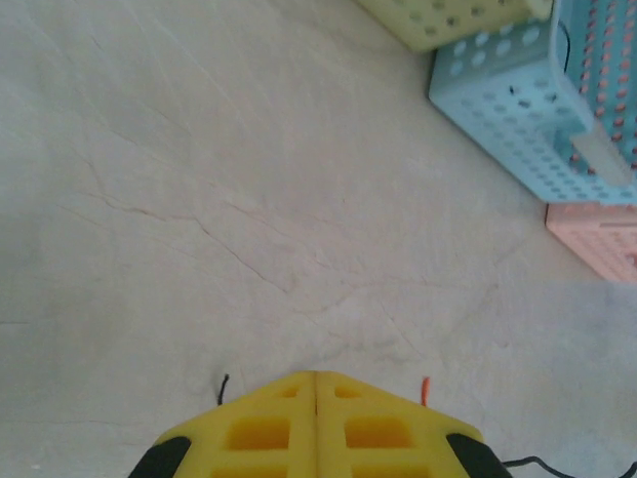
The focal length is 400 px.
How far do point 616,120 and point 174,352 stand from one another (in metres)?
0.408

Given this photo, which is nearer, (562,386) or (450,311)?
(450,311)

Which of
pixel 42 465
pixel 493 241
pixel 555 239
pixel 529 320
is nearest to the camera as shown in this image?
pixel 42 465

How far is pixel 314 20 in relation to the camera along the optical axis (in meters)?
0.216

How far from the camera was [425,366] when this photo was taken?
273mm

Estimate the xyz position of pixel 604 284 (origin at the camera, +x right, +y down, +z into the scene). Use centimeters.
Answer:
(35.5, 5.7, 50.0)

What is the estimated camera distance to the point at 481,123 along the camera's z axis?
0.277 meters

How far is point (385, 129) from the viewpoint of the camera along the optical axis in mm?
250

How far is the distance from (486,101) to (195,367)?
0.226m

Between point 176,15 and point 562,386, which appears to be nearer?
point 176,15

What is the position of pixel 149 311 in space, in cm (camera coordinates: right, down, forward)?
(-6.8, 2.9, 16.1)

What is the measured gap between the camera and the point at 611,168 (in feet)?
0.872

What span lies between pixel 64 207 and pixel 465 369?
281 mm

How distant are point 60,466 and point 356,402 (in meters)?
0.131

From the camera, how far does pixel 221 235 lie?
0.595ft

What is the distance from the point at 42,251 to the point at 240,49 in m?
0.122

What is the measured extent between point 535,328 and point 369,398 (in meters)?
0.366

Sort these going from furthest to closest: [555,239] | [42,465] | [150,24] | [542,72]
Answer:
[555,239], [542,72], [150,24], [42,465]

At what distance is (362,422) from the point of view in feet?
0.230

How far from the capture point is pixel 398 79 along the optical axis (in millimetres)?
259

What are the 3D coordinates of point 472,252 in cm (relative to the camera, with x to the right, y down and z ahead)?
(11.8, 1.1, 31.1)

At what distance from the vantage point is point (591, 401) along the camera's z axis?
46.9 cm

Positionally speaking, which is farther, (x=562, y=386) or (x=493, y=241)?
(x=562, y=386)
